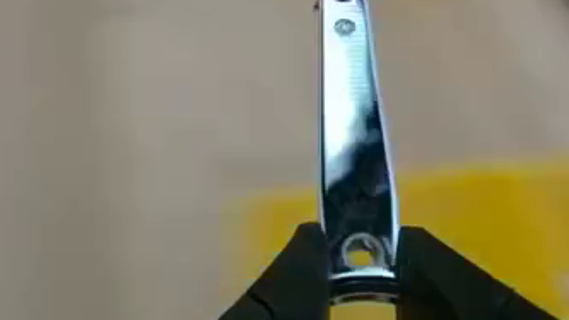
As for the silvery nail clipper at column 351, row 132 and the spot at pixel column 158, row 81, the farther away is the spot at pixel column 158, row 81.
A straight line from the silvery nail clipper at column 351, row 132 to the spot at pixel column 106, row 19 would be 24.6 centimeters long.
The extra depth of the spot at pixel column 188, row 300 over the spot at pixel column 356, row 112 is 12.8 centimeters.
